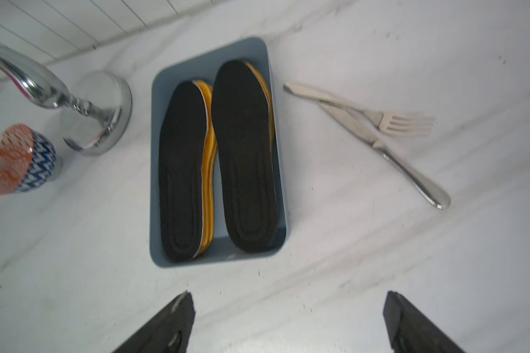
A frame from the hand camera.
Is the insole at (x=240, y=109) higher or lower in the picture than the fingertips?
Higher.
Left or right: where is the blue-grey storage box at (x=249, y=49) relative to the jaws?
Left.
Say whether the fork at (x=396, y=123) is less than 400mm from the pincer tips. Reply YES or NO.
YES.
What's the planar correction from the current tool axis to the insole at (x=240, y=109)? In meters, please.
0.068m to the left, then 0.049m up.
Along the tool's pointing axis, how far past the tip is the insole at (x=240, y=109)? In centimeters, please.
Approximately 22.9cm.
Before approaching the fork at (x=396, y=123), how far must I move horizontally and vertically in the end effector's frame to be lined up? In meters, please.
0.126m to the right, then 0.039m up.
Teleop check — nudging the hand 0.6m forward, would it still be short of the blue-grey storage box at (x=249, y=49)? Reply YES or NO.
NO.
